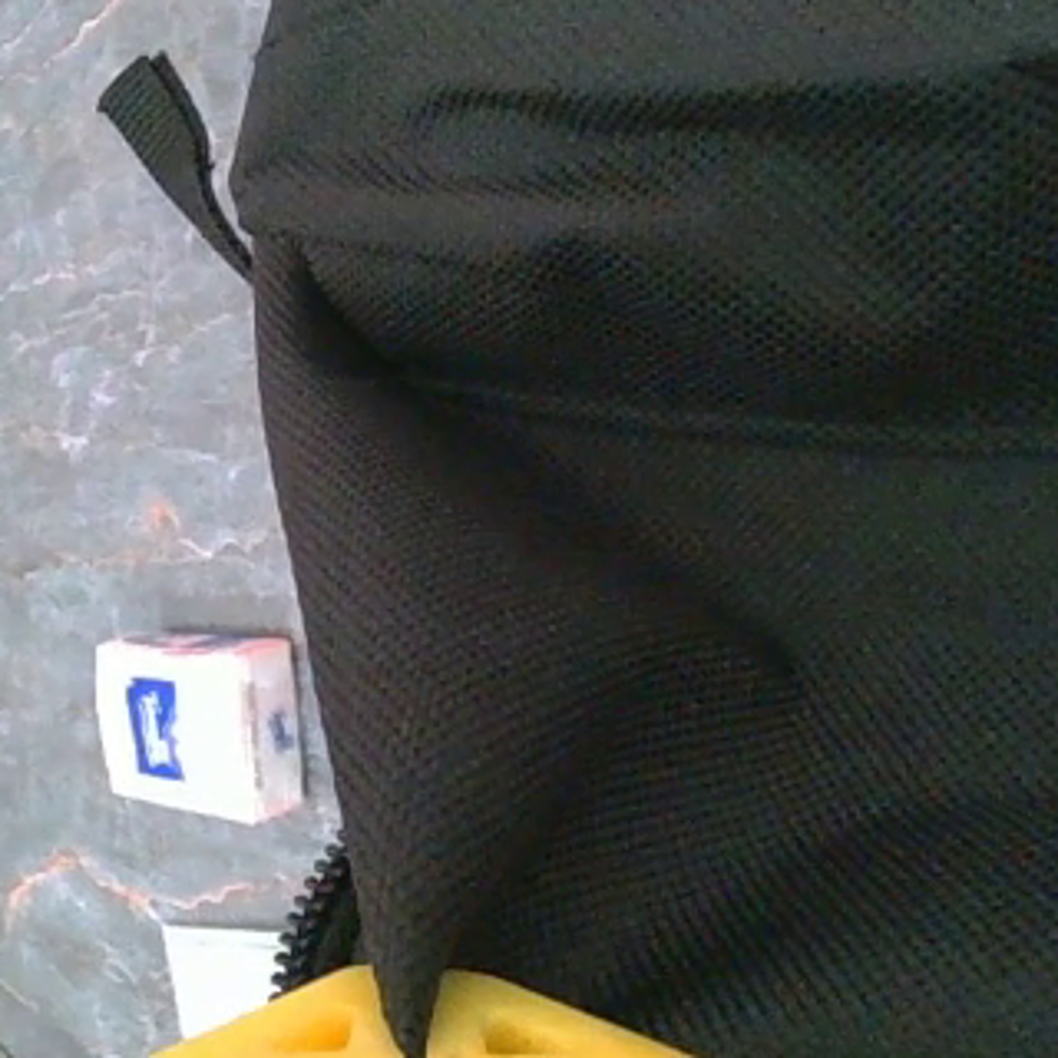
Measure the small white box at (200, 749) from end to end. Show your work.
Physical span: about 5.6 cm
Endpoints: (194, 638), (204, 816)
Span in pixels = sqrt((204 - 194)^2 + (816 - 638)^2) = 178 px
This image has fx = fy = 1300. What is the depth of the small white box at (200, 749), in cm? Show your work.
Distance = focal length * physical span / span in pixels = 1300 * 5.6 / 178 = 40.9 cm
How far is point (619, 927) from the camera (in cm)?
9.3
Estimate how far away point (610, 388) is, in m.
0.111
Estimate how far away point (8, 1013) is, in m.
0.568
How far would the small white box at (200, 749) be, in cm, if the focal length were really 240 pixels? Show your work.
Distance = focal length * physical span / span in pixels = 240 * 5.6 / 178 = 7.6 cm
